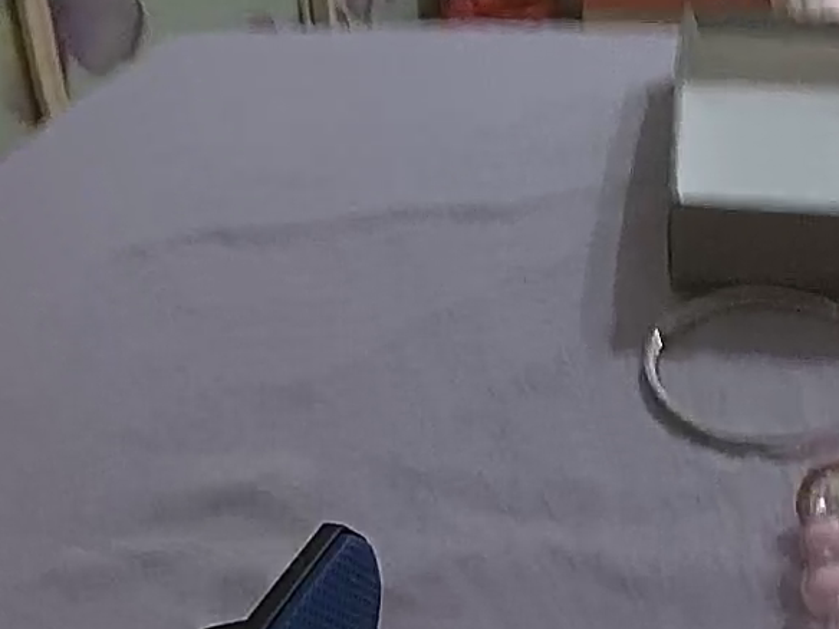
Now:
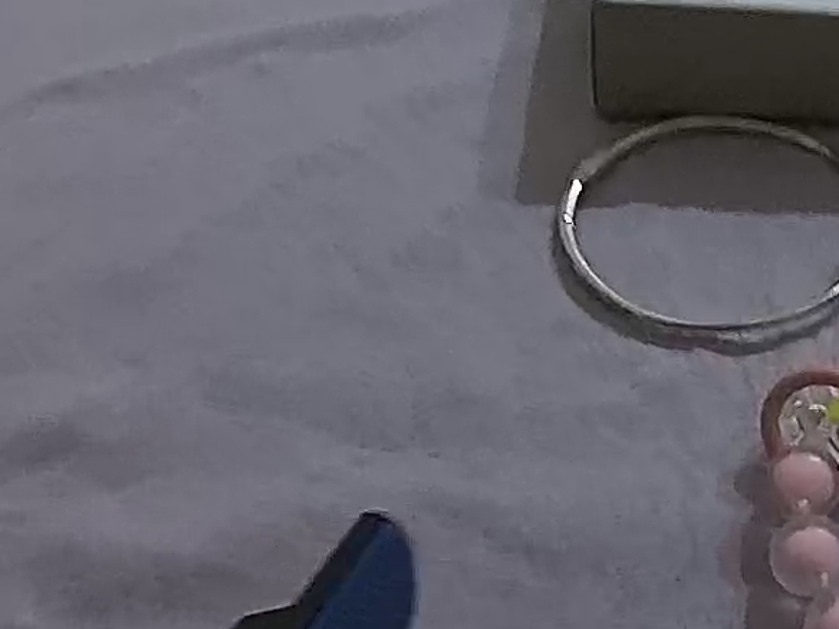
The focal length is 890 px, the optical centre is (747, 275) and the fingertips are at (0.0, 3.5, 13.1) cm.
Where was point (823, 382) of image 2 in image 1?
out of view
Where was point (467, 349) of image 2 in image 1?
[576, 450]
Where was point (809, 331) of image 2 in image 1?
[833, 443]
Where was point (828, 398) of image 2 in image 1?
out of view
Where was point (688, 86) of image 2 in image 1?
[744, 267]
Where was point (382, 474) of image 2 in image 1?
[513, 532]
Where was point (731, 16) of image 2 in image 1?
[775, 215]
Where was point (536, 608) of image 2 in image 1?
[629, 624]
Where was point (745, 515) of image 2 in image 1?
[783, 565]
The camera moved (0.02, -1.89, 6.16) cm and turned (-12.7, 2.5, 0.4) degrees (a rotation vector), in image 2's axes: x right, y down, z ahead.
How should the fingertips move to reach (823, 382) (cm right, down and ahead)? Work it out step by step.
Same point in image 1: out of view, so can't triangulate
Depth ≈ 15.1 cm
Right of the camera = (x − centre x) × depth ÷ focal length = (823 − 747) × 15.1 ÷ 890 = 1.3 cm
Down from the camera = (y − centre y) × depth ÷ focal length = (382 − 275) × 15.1 ÷ 890 = 1.8 cm
Offset = (right, down, depth) − fingertips = (1.3, 1.8, 15.1) − (0.0, 3.5, 13.1) = (1.3, -1.7, 2.0) cm
If I closed now, would that point be between the fingertips? no
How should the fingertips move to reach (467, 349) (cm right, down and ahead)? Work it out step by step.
Same point in image 1: (576, 450)
Lens distortion: small
Without the rotation = (576, 450) rotated by (12.7, -2.5, -0.4) degrees = (539, 252)
Disparity in y = 252 − 349 = -97 px
Pixels from centre = 252 − 275 = -23 px
Depth = (focal length × move down − pixels from centre × move ahead) ÷ disparity = (890 × (-1.89) − (-23) × 6.16) ÷ (-97) = (-1682.1 − (-141.68)) ÷ (-97) = -1540.42 ÷ (-97) = 15.9 cm
Right of the camera ≈ -5.2 cm
Down from the camera ≈ 1.4 cm
Offset = (right, down, depth) − fingertips = (-5.2, 1.4, 15.9) − (0.0, 3.5, 13.1) = (-5.2, -2.1, 2.8) cm
If I closed now, would that point be between the fingertips? no
